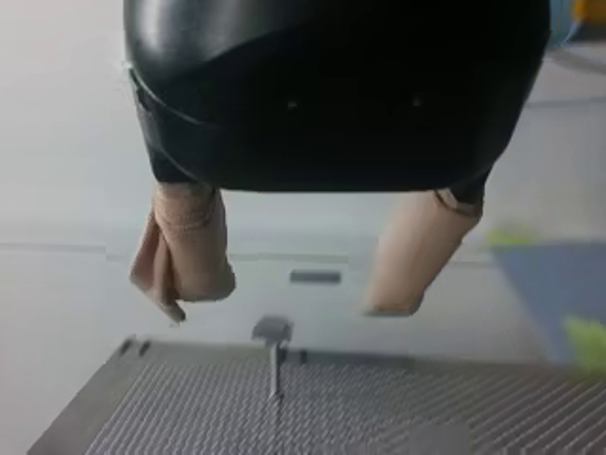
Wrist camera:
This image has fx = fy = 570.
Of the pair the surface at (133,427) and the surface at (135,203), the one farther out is the surface at (135,203).
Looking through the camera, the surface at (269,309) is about 1.30 m away.
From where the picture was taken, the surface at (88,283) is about 1.29 m away.
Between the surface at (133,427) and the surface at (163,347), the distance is 0.22 m.
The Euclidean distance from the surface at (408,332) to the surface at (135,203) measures 0.75 m.
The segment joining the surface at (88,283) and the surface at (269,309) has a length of 0.42 m.
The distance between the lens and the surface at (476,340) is 1.28 m.
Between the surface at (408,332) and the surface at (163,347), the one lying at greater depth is the surface at (408,332).
